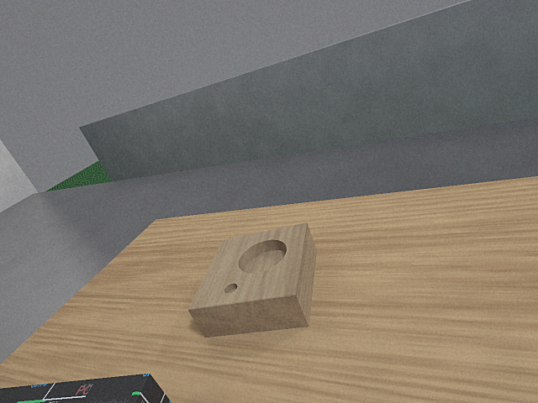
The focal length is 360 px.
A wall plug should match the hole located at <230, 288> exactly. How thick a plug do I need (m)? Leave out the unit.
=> 0.010
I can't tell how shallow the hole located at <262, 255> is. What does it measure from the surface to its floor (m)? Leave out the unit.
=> 0.010
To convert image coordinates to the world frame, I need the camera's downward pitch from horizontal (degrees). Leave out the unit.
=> 25
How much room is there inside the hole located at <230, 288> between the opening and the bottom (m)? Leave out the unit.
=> 0.005
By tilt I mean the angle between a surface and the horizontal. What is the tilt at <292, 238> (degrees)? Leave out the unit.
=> 0
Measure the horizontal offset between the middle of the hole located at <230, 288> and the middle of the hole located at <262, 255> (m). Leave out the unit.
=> 0.036
